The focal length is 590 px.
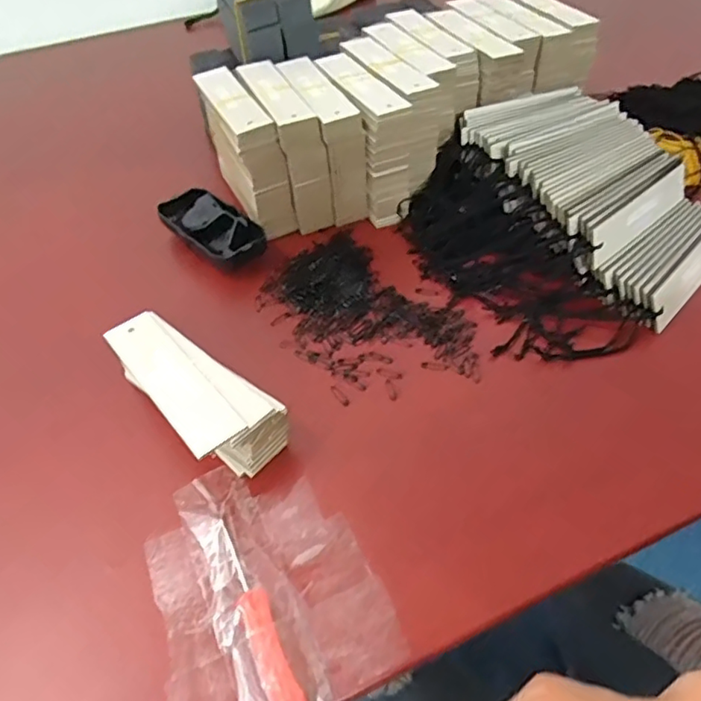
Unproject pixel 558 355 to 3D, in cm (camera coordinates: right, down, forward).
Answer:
(14.6, 0.3, 41.3)

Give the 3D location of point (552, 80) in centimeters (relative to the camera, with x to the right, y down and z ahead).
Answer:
(19.9, -26.6, 57.7)

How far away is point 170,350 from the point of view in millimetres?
371

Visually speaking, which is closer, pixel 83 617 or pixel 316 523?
pixel 316 523

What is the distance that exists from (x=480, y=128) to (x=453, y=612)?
40.5 centimetres

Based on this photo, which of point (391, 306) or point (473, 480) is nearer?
point (473, 480)

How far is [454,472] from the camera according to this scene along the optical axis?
369 millimetres

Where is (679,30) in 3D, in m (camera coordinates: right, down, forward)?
(0.622, -0.605, 1.110)

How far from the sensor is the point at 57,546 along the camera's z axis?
24.00 inches

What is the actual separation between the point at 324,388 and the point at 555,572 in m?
0.18

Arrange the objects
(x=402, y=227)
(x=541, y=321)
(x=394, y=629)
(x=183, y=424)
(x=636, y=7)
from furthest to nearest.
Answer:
(x=636, y=7) → (x=402, y=227) → (x=541, y=321) → (x=183, y=424) → (x=394, y=629)

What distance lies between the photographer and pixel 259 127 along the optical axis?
0.46 meters

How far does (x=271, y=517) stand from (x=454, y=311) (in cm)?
21.0

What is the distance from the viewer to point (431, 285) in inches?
18.66

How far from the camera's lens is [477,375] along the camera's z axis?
409 millimetres

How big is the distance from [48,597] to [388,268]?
0.47m

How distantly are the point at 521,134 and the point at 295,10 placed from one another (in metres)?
0.23

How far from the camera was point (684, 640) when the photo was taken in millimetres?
521

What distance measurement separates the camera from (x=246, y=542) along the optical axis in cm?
33.1

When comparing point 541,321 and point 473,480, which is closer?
point 473,480

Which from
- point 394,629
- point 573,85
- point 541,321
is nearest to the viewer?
point 394,629

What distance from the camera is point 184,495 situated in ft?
1.16

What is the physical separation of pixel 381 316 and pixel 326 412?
97 mm
